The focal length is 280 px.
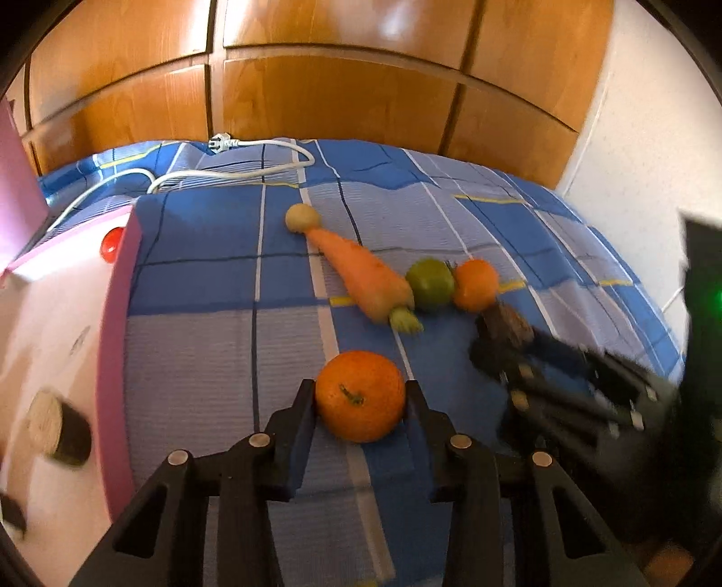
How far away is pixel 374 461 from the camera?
0.108 m

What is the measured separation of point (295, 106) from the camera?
311 mm

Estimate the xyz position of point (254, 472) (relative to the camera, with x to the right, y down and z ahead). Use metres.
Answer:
(-0.028, 0.043, 0.063)

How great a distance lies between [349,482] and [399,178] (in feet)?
0.966

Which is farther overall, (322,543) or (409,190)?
(409,190)

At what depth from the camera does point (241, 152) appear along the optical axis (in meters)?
0.276

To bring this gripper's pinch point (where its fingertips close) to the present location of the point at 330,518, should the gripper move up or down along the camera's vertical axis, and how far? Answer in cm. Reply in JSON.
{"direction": "down", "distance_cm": 4.6}

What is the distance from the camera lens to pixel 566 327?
181mm

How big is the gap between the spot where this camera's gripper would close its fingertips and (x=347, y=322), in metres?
0.041

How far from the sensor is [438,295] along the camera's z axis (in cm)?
15.8

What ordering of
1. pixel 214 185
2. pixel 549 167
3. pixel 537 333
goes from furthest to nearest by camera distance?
pixel 549 167 > pixel 214 185 > pixel 537 333

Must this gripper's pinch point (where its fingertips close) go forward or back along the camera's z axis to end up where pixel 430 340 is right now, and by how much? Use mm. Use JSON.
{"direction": "forward", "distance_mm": 26}

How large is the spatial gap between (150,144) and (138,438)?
1.341ft

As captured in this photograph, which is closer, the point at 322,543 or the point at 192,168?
the point at 322,543

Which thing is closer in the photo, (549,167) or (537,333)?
(537,333)

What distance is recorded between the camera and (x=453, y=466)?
68mm

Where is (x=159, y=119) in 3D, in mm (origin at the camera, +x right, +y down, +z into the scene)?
(-291, -285, 249)

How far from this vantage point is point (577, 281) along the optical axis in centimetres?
23.3

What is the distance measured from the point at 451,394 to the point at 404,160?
0.325m

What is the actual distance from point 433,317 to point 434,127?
1.290ft

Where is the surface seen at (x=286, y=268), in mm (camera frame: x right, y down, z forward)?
(-48, -30, 179)

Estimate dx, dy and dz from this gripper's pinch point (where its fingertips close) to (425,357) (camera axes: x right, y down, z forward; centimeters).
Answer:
(3.7, -1.1, 1.8)

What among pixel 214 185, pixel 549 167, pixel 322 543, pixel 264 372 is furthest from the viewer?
pixel 549 167

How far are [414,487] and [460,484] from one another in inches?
1.92

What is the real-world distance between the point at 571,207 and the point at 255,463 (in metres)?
0.651

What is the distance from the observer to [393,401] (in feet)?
0.332

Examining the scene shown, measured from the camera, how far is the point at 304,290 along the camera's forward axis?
0.555 ft
